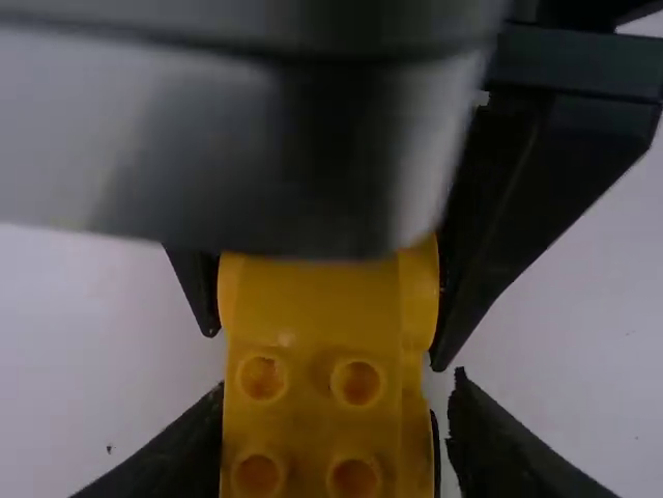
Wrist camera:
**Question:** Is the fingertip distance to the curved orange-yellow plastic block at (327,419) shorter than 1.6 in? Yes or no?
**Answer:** yes

